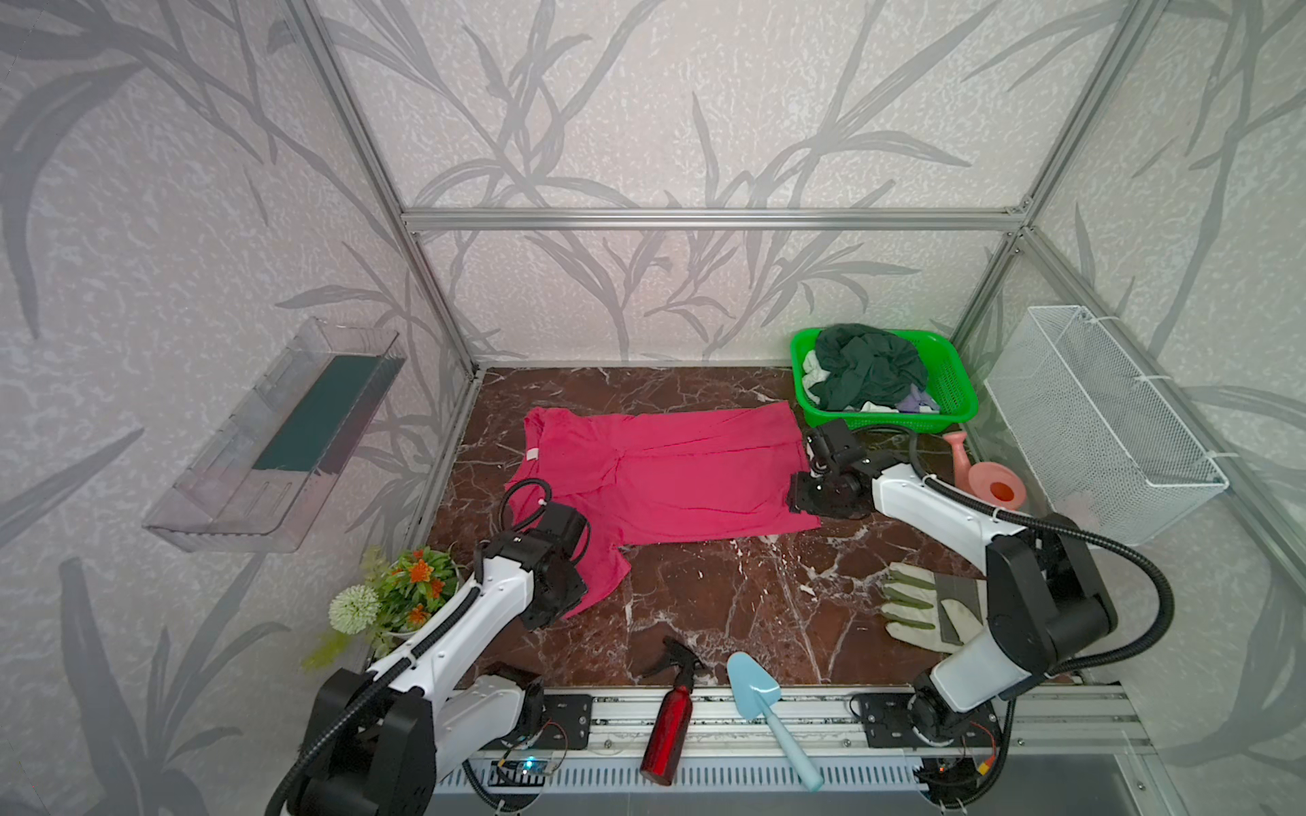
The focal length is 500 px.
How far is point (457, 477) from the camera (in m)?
1.04
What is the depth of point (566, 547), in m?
0.70
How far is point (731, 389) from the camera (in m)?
1.20
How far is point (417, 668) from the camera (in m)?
0.44
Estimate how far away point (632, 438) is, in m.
1.12
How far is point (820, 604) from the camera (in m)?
0.87
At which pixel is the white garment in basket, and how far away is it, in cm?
(814, 373), 118.6 cm
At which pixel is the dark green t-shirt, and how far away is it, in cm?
(865, 363), 106.5 cm
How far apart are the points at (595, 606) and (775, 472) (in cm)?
43.7
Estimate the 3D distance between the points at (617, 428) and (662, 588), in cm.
36.6
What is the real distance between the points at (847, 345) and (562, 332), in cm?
67.1
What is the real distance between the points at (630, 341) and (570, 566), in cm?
61.7
